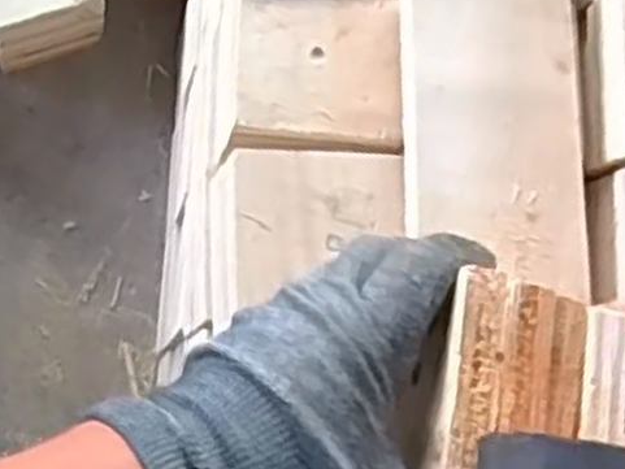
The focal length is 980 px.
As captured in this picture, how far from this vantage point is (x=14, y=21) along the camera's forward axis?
2.341ft

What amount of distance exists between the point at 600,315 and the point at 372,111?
167 millimetres

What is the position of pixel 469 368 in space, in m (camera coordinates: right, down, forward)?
(0.057, 0.050, 0.393)

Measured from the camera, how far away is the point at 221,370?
38.6cm

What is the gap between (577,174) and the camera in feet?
1.718

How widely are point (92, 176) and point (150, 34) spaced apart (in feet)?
0.456

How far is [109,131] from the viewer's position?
0.802 metres

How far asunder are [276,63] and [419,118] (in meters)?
0.080

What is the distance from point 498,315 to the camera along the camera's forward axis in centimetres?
39.9

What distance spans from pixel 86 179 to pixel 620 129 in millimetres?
421

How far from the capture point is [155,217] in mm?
790

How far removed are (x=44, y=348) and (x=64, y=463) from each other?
0.435 m

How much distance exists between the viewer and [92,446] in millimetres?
342

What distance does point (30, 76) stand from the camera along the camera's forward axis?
2.622 ft

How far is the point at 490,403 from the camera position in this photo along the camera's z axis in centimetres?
39.2

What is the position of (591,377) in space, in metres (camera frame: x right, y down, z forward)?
(0.103, 0.053, 0.407)

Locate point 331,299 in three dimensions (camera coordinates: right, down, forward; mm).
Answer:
(6, 25, 399)
